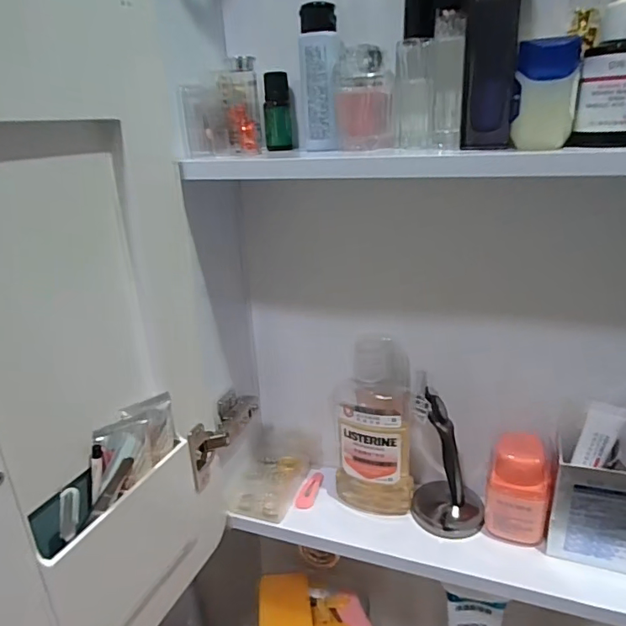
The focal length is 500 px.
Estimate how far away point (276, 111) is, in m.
0.407
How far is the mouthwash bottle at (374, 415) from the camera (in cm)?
47.2
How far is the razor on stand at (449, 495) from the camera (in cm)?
47.3
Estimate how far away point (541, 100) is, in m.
0.284
